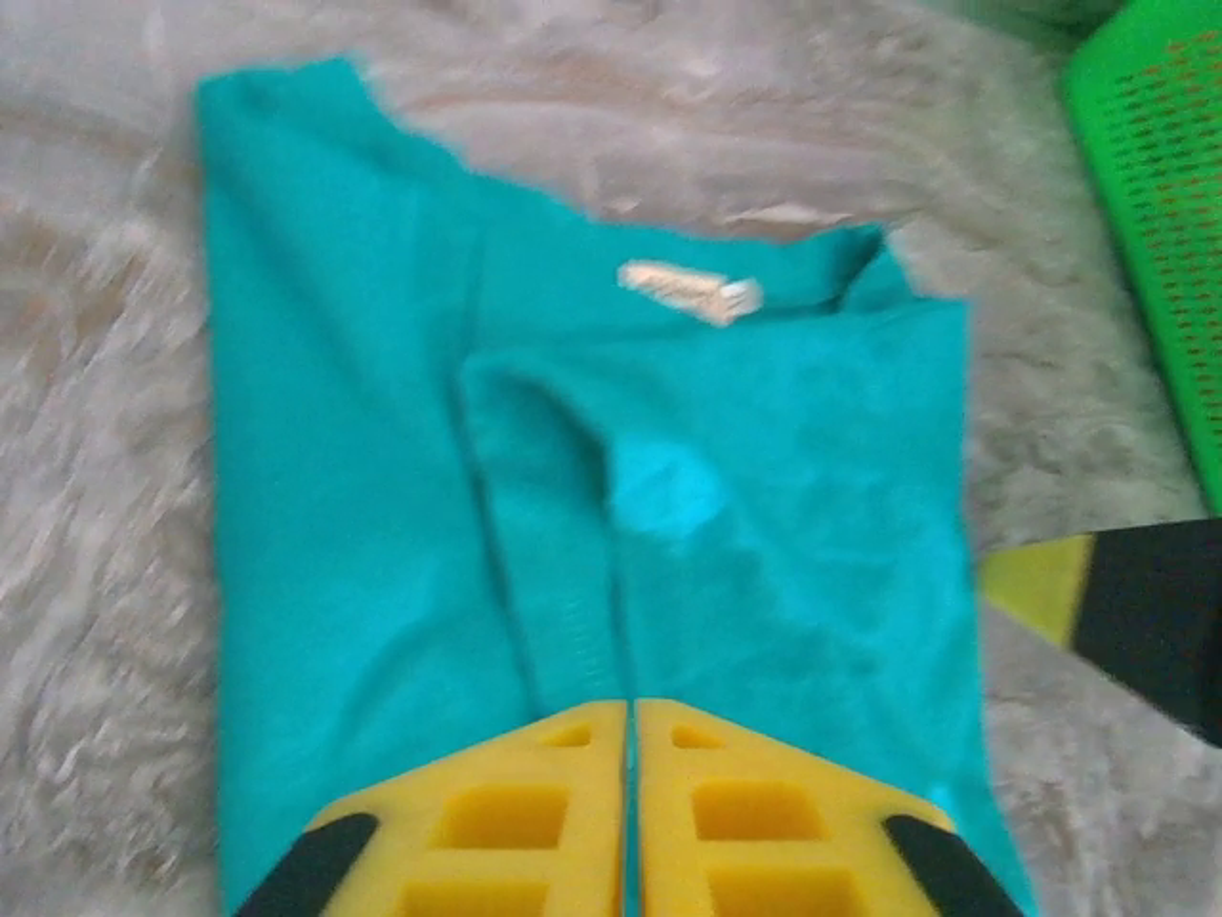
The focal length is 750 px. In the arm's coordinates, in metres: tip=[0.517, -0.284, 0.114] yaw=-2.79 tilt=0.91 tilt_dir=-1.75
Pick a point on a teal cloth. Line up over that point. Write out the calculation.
Teal cloth: at (520, 491)
Spot straight below the gripper: (428, 722)
Error right in the picture ≈ 0.017 m
Error up in the picture ≈ 0.051 m
Picture right, in the arm's axes = (cos(yaw), sin(yaw)) = (cos(-2.79), sin(-2.79)) = (-0.939, -0.344)
Picture up, in the arm's axes = (-sin(yaw), cos(yaw)) = (0.344, -0.939)
Move = error right × picture right + error up × picture up = 0.017 × (-0.939, -0.344) + 0.051 × (0.344, -0.939) = (0.002, -0.054) m
New position = tip + move = (0.517, -0.284) + (0.002, -0.054) = (0.519, -0.338) m
Distance to move = √(0.002² + (-0.054)²) = 0.054 m
Lined up to begin with (within 0.02 m)? 0.054 ≥ 0.02, so no
